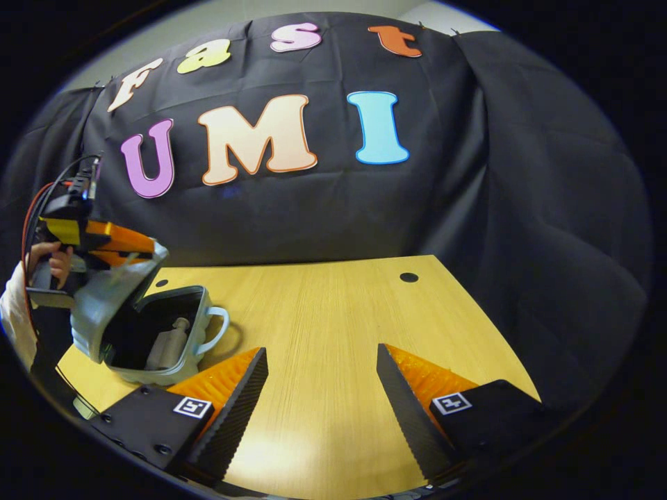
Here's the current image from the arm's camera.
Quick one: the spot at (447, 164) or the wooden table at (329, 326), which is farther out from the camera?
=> the spot at (447, 164)
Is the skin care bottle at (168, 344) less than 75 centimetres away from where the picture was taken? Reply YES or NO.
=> YES
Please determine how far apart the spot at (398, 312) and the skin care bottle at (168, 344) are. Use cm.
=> ~54.7 centimetres
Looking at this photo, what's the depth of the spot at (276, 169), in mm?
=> ~634 millimetres
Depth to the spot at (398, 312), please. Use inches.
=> ~19.4 inches
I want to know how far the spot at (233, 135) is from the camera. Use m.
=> ~0.577 metres
